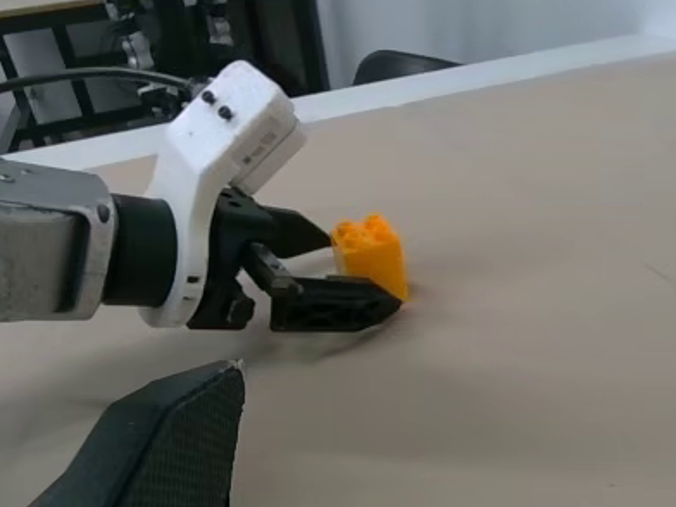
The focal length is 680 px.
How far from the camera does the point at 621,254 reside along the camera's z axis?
0.371 meters

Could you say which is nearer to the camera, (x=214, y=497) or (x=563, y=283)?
(x=214, y=497)

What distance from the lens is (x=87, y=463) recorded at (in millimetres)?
68

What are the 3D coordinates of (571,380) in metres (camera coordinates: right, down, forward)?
(0.100, 0.054, 0.280)

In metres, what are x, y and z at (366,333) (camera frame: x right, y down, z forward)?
(0.015, 0.040, 0.339)

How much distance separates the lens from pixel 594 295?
0.336 metres

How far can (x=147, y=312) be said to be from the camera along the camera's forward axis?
30.8cm

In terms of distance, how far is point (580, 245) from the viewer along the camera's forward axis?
1.267 ft

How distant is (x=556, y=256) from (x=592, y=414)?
0.138 meters

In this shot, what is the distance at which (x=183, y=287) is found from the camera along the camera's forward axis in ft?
0.946

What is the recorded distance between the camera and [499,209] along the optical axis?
0.443m

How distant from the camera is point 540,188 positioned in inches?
18.35

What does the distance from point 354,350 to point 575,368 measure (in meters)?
0.103

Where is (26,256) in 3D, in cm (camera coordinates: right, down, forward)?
(-10.9, 0.2, 25.7)

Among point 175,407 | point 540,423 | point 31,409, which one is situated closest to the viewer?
point 175,407

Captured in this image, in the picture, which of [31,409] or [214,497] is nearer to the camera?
[214,497]

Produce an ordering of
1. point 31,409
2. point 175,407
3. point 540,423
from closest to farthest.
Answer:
point 175,407, point 540,423, point 31,409

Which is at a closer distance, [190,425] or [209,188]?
[190,425]

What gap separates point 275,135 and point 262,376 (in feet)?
0.361

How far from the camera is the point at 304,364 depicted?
32.3 centimetres

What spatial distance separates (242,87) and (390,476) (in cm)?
16.4

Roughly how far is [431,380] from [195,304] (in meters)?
0.106

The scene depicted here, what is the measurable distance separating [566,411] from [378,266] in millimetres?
117
